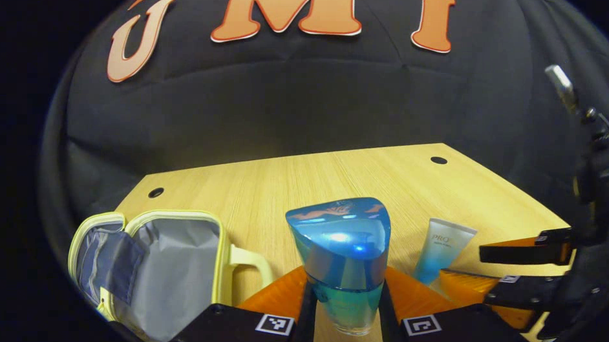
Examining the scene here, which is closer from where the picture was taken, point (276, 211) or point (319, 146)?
point (276, 211)

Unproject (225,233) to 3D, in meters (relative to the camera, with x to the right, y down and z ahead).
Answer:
(-0.117, 0.098, 0.269)

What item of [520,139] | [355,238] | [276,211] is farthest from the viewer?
[520,139]

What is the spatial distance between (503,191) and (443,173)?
0.632ft

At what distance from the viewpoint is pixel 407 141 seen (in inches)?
25.70

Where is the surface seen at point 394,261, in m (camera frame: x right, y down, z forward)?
(0.127, 0.155, 0.259)

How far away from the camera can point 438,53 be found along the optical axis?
0.457 m

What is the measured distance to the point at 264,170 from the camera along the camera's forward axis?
1.949ft

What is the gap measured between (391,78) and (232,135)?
0.502 m

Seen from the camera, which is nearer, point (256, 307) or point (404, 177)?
point (256, 307)

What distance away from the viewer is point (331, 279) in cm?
8.7

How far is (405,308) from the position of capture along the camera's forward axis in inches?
2.82

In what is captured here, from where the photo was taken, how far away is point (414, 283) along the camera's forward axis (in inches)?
3.79

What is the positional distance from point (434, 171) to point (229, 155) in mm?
611

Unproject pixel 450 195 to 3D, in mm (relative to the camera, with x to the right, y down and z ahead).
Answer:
(331, 64, 386)

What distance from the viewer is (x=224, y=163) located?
0.641 meters

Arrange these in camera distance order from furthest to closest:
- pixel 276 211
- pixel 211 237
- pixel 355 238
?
1. pixel 276 211
2. pixel 211 237
3. pixel 355 238

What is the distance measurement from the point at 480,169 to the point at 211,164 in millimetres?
870

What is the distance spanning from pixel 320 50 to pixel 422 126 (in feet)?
1.480

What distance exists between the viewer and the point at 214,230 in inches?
12.18

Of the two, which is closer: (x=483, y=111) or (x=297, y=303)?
(x=297, y=303)

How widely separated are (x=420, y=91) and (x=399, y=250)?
555mm

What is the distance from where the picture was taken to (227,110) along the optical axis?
53.2cm
